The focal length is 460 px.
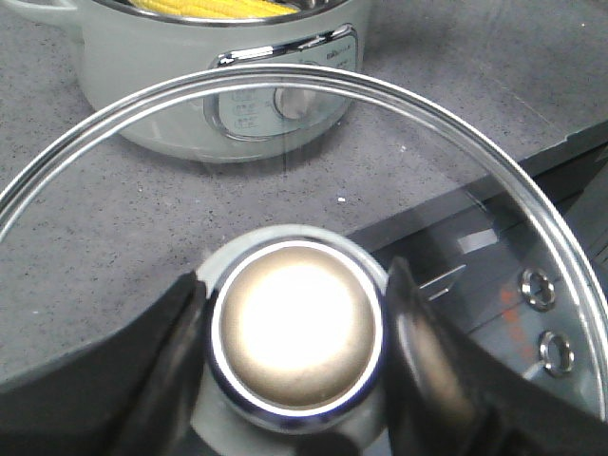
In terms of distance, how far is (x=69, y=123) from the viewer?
41.1 cm

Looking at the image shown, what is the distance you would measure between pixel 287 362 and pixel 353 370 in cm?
1.5

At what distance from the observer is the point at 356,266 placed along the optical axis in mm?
115

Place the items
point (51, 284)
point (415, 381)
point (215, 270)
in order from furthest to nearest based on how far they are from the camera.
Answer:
point (51, 284)
point (215, 270)
point (415, 381)

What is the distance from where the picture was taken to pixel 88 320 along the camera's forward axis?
0.972 feet

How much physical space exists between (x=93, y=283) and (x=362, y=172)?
22.6 centimetres

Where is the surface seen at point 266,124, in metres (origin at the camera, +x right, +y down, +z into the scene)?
(-0.028, -0.059, 0.336)

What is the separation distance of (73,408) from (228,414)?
1.91 inches

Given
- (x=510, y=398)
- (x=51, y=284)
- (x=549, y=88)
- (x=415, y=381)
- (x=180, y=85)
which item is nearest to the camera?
(x=510, y=398)

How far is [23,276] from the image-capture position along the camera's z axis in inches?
12.29

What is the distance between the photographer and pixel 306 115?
0.347 metres

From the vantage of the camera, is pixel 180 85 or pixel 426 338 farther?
pixel 180 85

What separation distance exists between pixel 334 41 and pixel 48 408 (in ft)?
0.985

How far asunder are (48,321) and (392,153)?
298 millimetres

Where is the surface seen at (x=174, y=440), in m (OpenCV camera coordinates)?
(-0.025, 0.045, 0.091)

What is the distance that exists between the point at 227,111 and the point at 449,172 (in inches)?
8.20

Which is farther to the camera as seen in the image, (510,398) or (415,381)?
(415,381)

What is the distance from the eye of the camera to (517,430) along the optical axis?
63 millimetres

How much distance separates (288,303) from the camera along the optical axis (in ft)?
0.361

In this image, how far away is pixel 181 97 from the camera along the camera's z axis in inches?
7.23

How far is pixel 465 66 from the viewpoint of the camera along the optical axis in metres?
0.521

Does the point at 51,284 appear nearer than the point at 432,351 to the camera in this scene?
No

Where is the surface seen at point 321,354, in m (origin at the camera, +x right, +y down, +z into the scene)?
(0.004, 0.033, 0.105)
